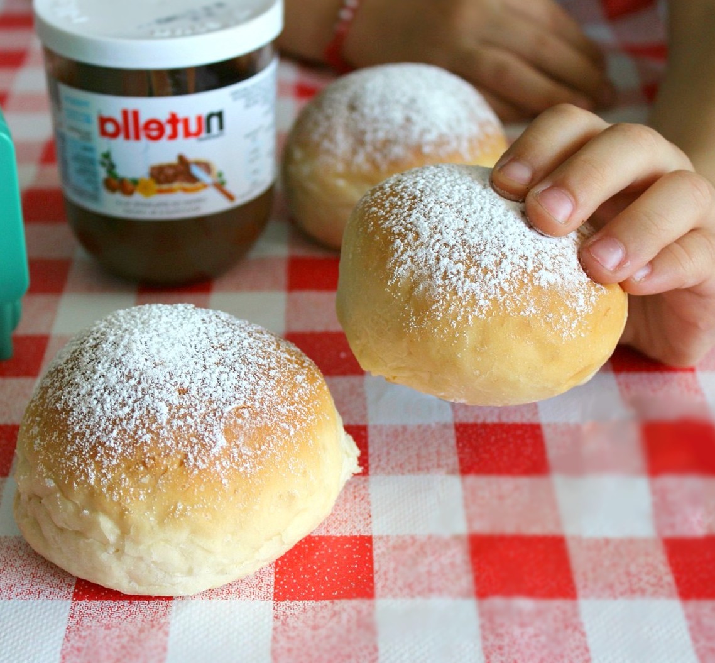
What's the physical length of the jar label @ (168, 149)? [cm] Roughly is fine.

Somewhere around 8 cm.

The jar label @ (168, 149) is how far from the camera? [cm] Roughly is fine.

The jar label @ (168, 149) sits about 44 cm away.

